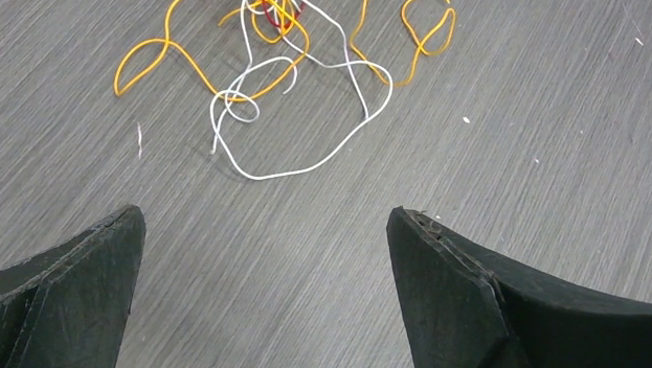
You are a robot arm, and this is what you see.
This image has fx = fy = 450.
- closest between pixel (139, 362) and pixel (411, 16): Pixel (139, 362).
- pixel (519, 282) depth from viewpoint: 88 mm.
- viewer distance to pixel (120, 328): 124 mm.
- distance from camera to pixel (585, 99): 383 mm.
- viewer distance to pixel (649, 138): 388 mm.
